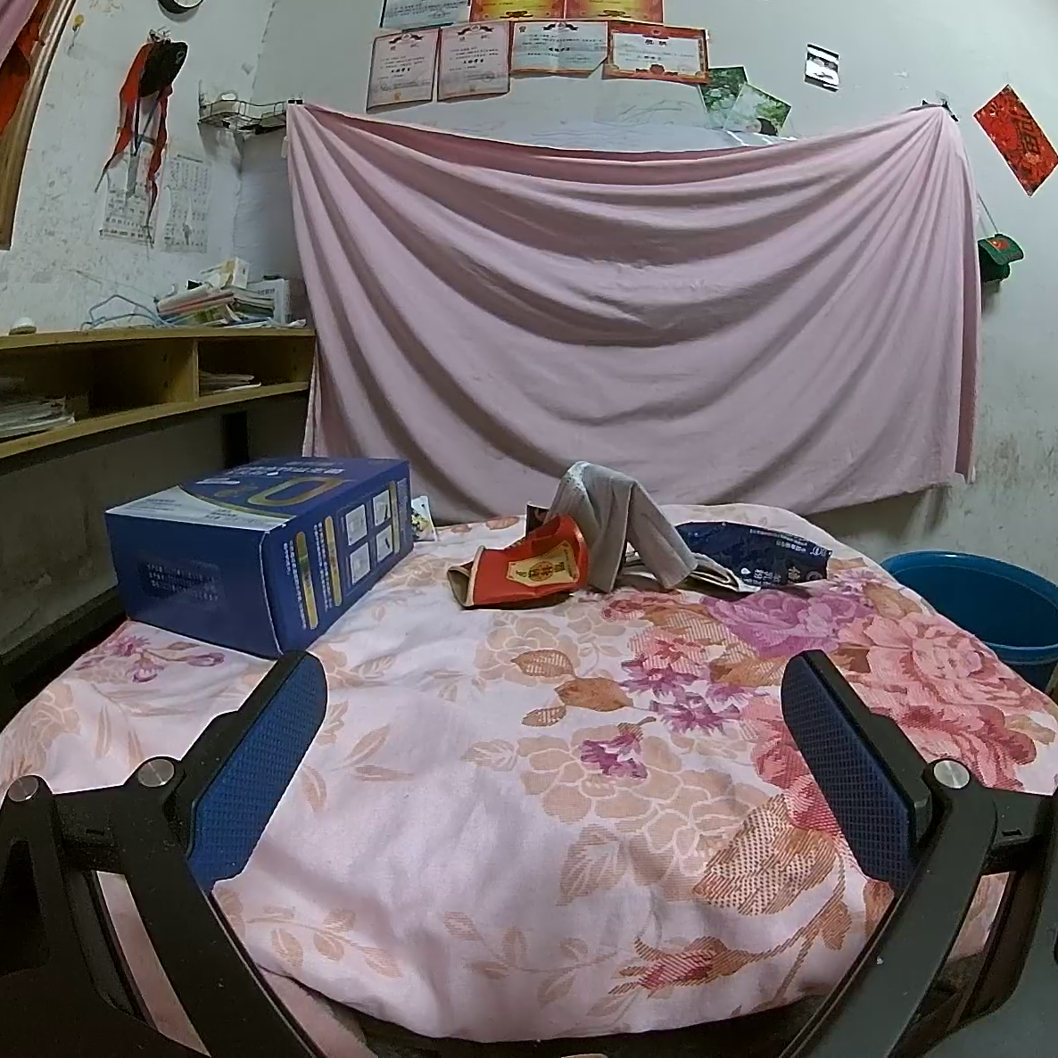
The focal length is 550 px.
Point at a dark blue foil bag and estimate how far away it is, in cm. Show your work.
Pixel: (750, 557)
Opposite edges: (744, 585), (756, 526)
Size in pixels = sqrt((756 - 744)^2 + (585 - 526)^2) = 60 px
Actual size: about 4.2 cm
Depth = focal length * actual size / size in pixels = 550 * 4.2 / 60 = 38.5 cm
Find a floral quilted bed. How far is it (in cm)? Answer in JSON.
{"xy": [508, 790], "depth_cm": 17.3}
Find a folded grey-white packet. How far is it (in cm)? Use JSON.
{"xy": [617, 527], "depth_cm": 33.5}
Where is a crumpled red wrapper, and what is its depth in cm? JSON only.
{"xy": [535, 568], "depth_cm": 34.7}
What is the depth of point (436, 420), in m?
1.258
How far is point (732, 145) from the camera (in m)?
1.132
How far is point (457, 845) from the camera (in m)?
0.155
